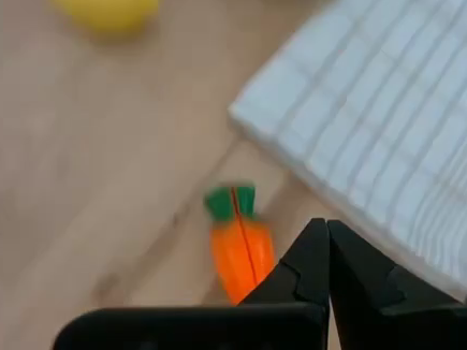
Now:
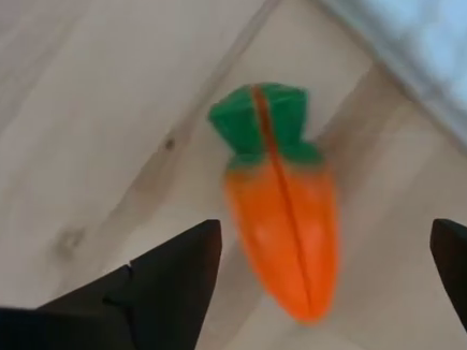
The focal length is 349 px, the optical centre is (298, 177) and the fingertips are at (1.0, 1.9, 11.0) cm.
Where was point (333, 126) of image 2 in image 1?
[268, 205]
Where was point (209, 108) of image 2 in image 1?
[200, 198]
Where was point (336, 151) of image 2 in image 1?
[271, 219]
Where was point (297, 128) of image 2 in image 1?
[252, 204]
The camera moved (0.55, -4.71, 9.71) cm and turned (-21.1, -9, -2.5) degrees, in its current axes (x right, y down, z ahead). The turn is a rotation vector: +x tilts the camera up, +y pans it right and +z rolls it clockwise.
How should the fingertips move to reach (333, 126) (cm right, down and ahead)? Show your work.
Match in image 1: (268, 205)
Lens distortion: small
Without the rotation = (268, 205) rotated by (21.1, 9, 2.5) degrees = (325, 73)
Shift in y = 73 - 126 = -53 px
Pixels from centre = 73 - 177 = -104 px
Depth = (focal length * move down - pixels from centre * move ahead) / shift = (349 * (-4.71) - (-104) * 9.71) / (-53) = (-1643.79 - (-1009.84)) / (-53) = -633.95 / (-53) = 12.0 cm
Right of the camera = (x - centre x) * depth / focal length = (333 - 298) * 12.0 / 349 = 1.2 cm
Down from the camera = (y - centre y) * depth / focal length = (126 - 177) * 12.0 / 349 = -1.8 cm
From the fingertips = (right, down, depth) - fingertips = (1.2, -1.8, 12.0) - (1.0, 1.9, 11.0) = (0.2, -3.7, 1.0) cm
Between the fingers? no
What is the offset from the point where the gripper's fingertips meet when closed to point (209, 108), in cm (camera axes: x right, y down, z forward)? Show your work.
Match in image 1: (200, 198)
Lens distortion: small
Without the rotation = (200, 198) rotated by (21.1, 9, 2.5) degrees = (256, 64)
Shift in x = 256 - 209 = 47 px
Pixels from centre = 256 - 298 = -42 px
Depth = (focal length * move right - pixels from centre * move ahead) / shift = (349 * 0.55 - (-42) * 9.71) / 47 = (191.95 - (-407.82)) / 47 = 599.77 / 47 = 12.8 cm
Right of the camera = (x - centre x) * depth / focal length = (209 - 298) * 12.8 / 349 = -3.3 cm
Down from the camera = (y - centre y) * depth / focal length = (108 - 177) * 12.8 / 349 = -2.5 cm
From the fingertips = (right, down, depth) - fingertips = (-3.3, -2.5, 12.8) - (1.0, 1.9, 11.0) = (-4.3, -4.4, 1.8) cm
Between the fingers? no
